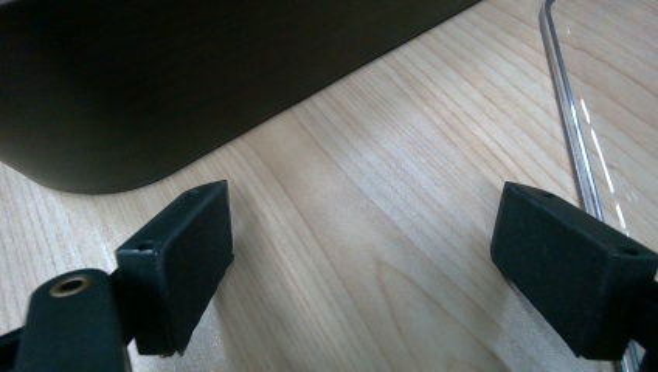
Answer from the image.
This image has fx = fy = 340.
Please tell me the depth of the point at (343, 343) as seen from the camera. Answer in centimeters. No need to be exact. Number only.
9

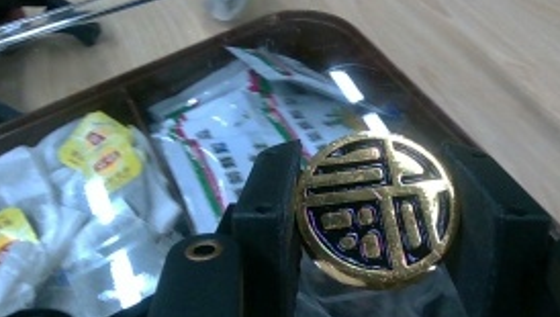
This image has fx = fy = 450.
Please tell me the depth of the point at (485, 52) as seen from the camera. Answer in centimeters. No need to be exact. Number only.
31

